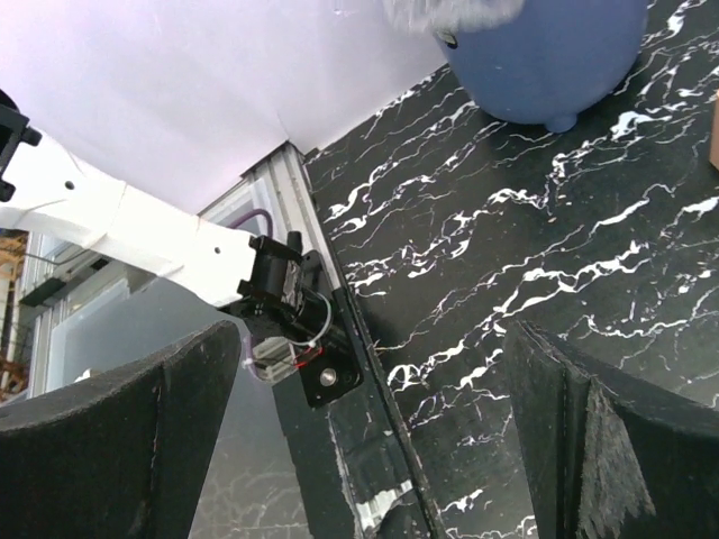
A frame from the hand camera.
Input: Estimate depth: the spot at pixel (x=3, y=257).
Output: Depth: 267.2 centimetres.
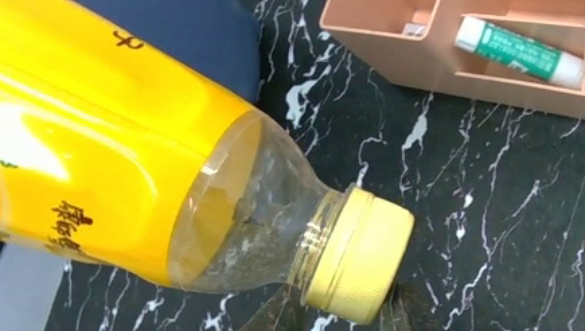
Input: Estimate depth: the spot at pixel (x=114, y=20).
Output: Depth: 40.1 centimetres.
